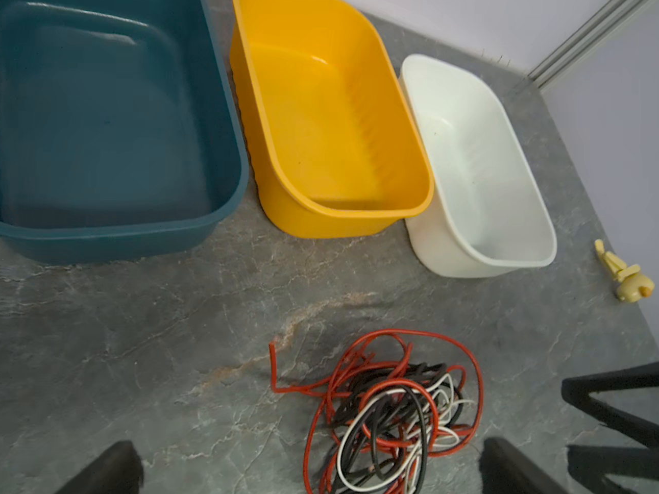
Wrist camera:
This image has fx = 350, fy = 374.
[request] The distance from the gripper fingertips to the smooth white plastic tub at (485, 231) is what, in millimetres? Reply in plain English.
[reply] The separation between the fingertips and the smooth white plastic tub at (485, 231) measures 420 mm.
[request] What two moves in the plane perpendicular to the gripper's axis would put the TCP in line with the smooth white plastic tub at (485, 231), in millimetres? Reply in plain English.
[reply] The alignment correction needed for the smooth white plastic tub at (485, 231) in the gripper frame is 234 mm to the right and 70 mm down.
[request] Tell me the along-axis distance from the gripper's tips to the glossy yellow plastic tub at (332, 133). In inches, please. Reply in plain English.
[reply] The along-axis distance from the fingertips to the glossy yellow plastic tub at (332, 133) works out to 13.3 in.
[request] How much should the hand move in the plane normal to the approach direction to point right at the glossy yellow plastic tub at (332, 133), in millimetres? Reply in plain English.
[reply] The alignment correction needed for the glossy yellow plastic tub at (332, 133) in the end effector's frame is 37 mm to the right and 39 mm up.
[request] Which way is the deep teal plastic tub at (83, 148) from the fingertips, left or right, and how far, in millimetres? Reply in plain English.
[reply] The TCP must translate sideways to align with the deep teal plastic tub at (83, 148), by 163 mm to the left.
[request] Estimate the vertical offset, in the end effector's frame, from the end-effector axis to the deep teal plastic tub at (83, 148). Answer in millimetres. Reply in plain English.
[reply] For the arm to point straight at the deep teal plastic tub at (83, 148), its up/down shift in gripper coordinates is 45 mm up.
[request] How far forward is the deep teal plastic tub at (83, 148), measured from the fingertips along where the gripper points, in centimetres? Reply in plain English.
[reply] The approach depth from the fingertips to the deep teal plastic tub at (83, 148) is about 21.1 cm.
